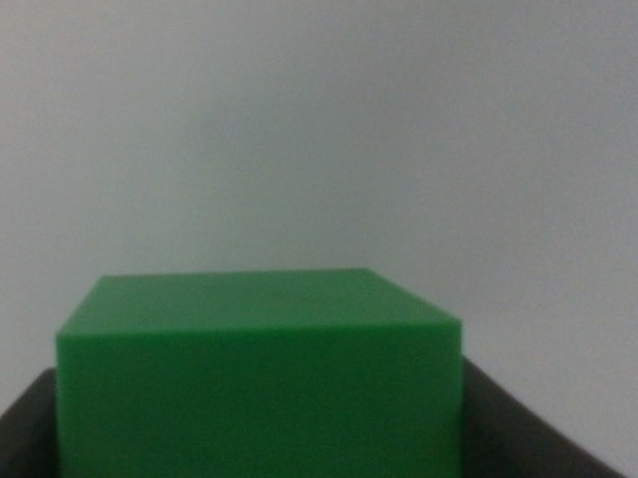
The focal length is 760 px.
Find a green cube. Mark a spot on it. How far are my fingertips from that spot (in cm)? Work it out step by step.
Where the fingertips would meet: pixel (258, 427), depth ≈ 11.9 cm
Green cube: pixel (261, 386), depth ≈ 9.2 cm
Forward = object depth - fingertip depth = 9.2 - 11.9 = -2.7 cm
Right of the fingertips ≈ -0.1 cm
Down from the fingertips ≈ -1.2 cm
Distance = √(forward² + right² + down²) = √((-2.7)² + (-0.1)² + (-1.2)²) = 3.0 cm
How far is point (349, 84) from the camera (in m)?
0.175
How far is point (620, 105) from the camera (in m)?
0.180
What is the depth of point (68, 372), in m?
0.094
